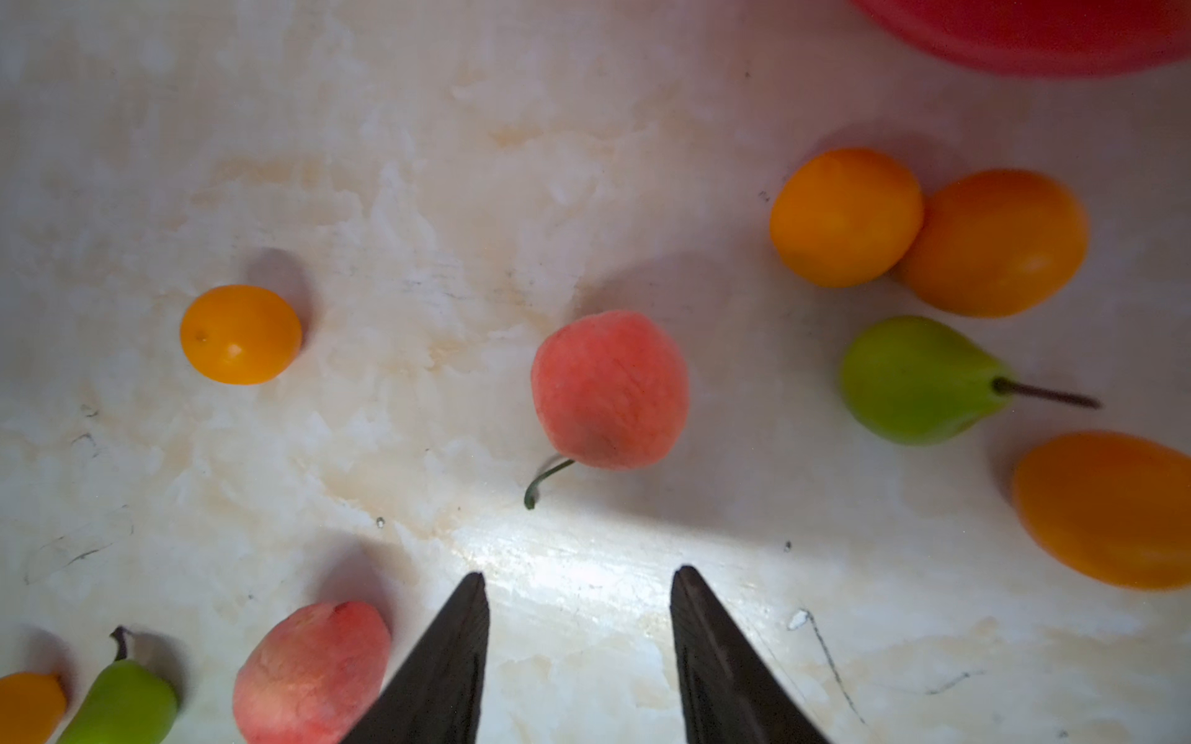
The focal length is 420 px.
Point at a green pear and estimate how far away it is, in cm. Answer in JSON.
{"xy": [130, 704], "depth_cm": 15.7}
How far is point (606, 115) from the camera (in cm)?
13.5
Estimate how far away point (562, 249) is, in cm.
13.8
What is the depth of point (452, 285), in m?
0.146
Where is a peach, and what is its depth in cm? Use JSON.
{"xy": [610, 367], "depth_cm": 9.7}
